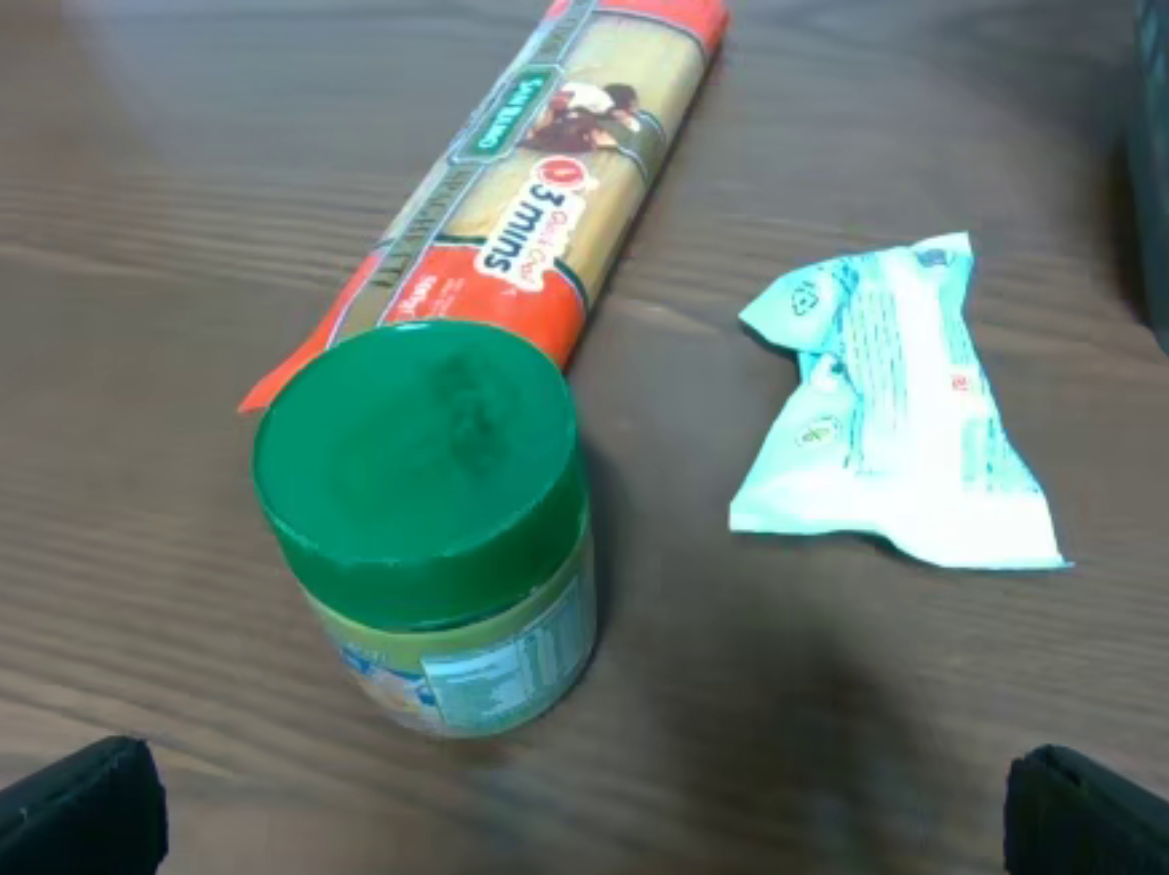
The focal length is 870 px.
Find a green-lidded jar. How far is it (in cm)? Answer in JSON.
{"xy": [418, 445], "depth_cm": 17.1}
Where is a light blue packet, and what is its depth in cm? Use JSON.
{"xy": [886, 464], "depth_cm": 22.2}
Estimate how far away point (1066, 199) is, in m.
0.345
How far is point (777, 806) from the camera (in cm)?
20.4
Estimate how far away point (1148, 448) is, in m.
0.264
